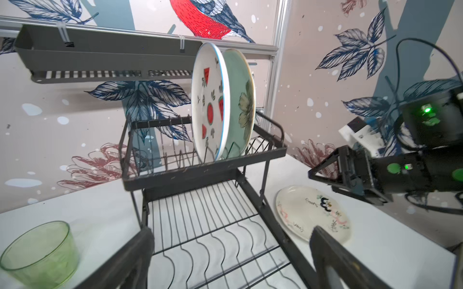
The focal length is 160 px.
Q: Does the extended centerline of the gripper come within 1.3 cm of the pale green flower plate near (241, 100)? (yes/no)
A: No.
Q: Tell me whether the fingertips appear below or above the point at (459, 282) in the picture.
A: Above.
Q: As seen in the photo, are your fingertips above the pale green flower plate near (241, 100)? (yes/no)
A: No.
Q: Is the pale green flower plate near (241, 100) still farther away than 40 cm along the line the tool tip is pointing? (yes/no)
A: No.
